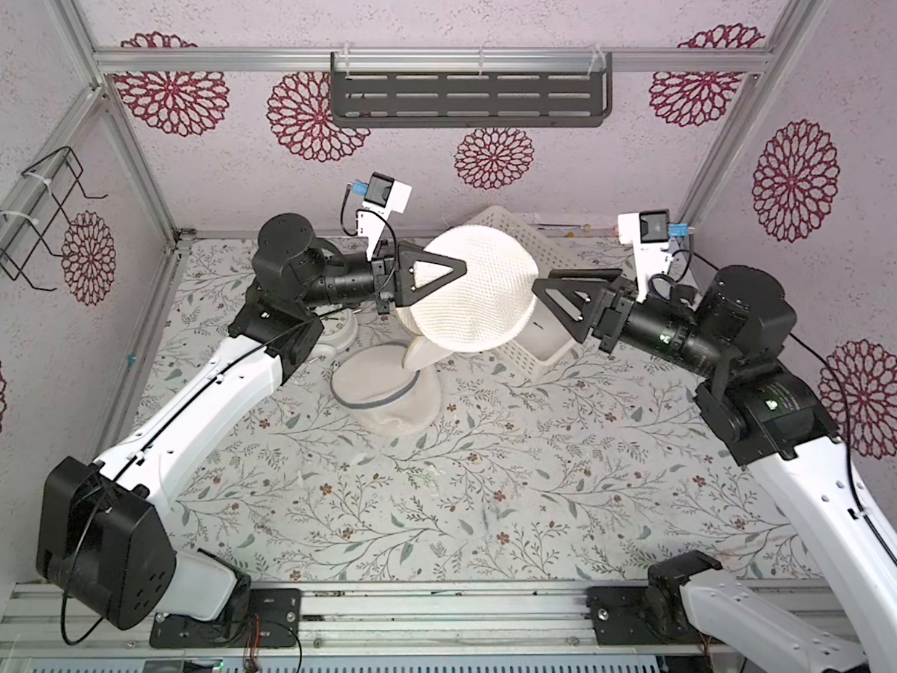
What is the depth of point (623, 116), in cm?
107.7
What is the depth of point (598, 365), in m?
1.019
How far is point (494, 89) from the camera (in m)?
0.954
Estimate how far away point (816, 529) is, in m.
0.439
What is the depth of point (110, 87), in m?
0.981
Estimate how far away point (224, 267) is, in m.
1.184
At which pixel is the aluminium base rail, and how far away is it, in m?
(505, 621), 0.764 m
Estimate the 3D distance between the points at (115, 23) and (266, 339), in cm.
70.0
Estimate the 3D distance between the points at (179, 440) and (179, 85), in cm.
77.1
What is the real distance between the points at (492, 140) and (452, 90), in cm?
20.2
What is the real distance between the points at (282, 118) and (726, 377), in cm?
88.7
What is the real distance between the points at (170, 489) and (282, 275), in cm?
21.0
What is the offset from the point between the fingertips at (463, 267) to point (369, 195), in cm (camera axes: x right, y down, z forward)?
-10.5, -7.6, -3.6
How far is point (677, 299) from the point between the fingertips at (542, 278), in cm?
14.1
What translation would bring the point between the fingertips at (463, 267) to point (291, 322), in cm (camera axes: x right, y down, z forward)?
-18.8, 5.9, -4.1
